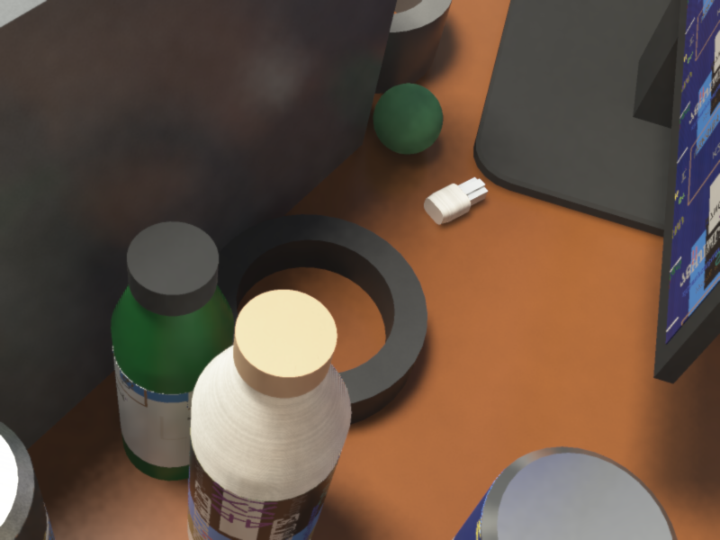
**Question:** When you look at this photo, can you tell me which of the two, the ball near [408, 119] or the bottle near [166, 342], is positioned farther away from the camera that took it?
**Answer:** The ball

**Question:** Could you work out the distance between the plug near [454, 200] and the ball near [408, 119]?
**Answer:** 2.0 inches

**Question:** Can you measure the bottle near [166, 342] to the point at [283, 449]?
**Answer:** 2.4 inches

**Question:** Checking: how far is the plug near [454, 200] from my camera right now?
**Answer:** 20.2 inches

**Question:** Okay, how far behind the point at [41, 133] does the point at [82, 447] sit?
**Answer:** 5.0 inches

**Question:** Determine the distance from the point at [277, 254] to the point at [41, 133].
**Answer:** 7.6 inches

**Question:** How far off is the point at [174, 279] from the point at [139, 241]?
**Answer:** 0.8 inches

**Question:** In terms of distance to the camera, which is greater: the point at [277, 254] or the point at [283, 449]?
**Answer:** The point at [277, 254]

